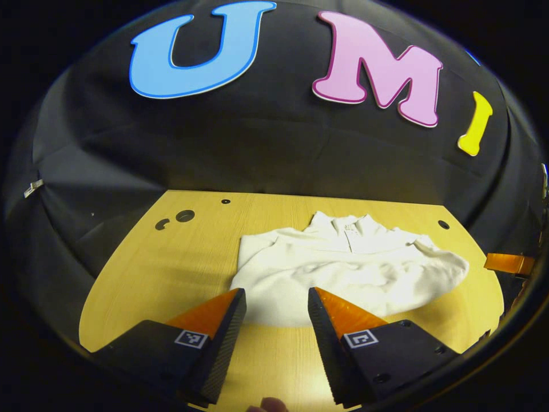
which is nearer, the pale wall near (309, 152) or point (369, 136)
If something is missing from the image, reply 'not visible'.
not visible

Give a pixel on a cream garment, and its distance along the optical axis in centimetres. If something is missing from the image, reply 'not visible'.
(351, 269), 31.3 centimetres

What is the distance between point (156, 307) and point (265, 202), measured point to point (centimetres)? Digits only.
41.1

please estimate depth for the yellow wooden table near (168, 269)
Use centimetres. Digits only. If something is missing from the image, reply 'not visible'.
31.5

